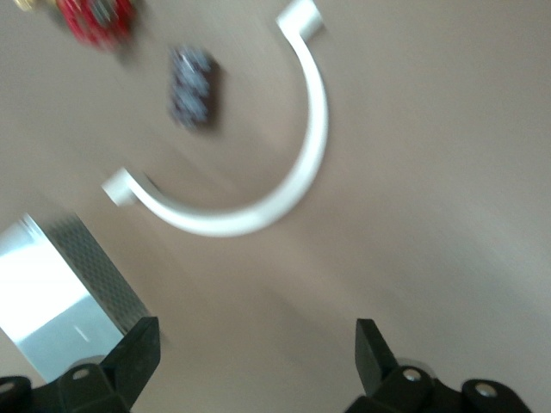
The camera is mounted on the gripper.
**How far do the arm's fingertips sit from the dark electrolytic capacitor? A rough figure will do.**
The dark electrolytic capacitor is 17 centimeters away.

